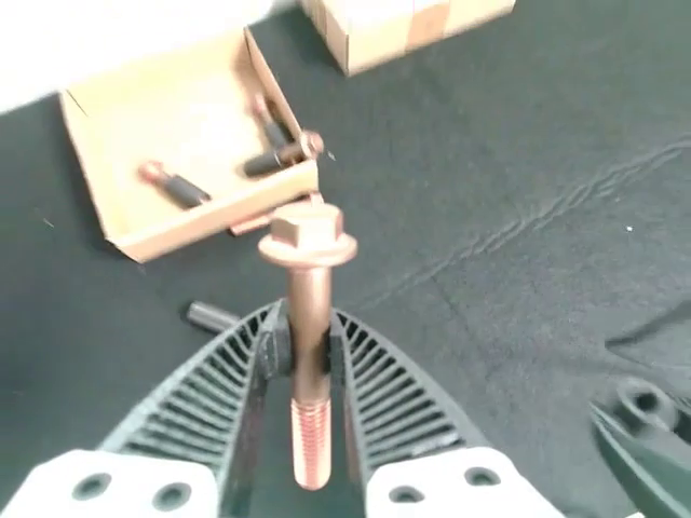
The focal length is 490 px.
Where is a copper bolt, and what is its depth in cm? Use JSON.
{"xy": [308, 242], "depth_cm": 11.6}
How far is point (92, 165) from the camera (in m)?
0.368
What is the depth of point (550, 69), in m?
0.442
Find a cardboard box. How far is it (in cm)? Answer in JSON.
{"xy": [171, 108], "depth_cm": 41.8}
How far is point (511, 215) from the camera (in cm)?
39.4
